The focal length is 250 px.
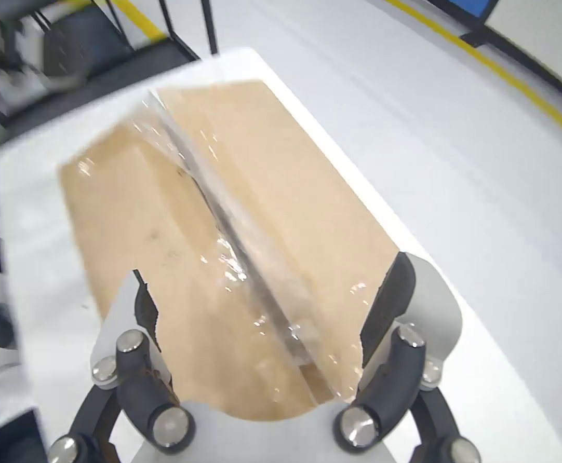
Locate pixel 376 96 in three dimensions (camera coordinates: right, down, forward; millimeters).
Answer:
(521, -735, 1383)

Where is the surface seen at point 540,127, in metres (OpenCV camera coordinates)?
(1.442, -0.576, 1.318)

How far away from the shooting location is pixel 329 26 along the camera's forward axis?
164.6 cm

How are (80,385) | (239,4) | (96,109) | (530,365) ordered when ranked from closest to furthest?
1. (80,385)
2. (96,109)
3. (530,365)
4. (239,4)

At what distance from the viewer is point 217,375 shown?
6.63 inches

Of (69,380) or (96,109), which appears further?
(96,109)

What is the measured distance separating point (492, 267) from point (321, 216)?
113.6 cm

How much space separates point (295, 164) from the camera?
23.8 cm

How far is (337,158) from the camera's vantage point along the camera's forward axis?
0.454 metres

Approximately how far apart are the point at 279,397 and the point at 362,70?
1.735 metres

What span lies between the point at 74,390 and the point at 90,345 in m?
0.055

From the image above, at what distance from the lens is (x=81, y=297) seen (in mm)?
345

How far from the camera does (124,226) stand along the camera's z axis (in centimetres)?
20.3

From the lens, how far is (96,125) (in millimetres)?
478

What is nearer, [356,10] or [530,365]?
[530,365]

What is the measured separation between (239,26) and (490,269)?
193.4cm

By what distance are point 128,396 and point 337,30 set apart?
2122 mm

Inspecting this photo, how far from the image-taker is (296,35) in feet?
5.195

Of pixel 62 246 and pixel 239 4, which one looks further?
pixel 239 4

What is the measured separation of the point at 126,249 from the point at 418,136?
143.3 centimetres

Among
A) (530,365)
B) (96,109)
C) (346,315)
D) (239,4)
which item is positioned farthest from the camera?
(239,4)

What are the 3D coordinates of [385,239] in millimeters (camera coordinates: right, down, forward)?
(88, 8, 215)

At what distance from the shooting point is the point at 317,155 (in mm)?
247
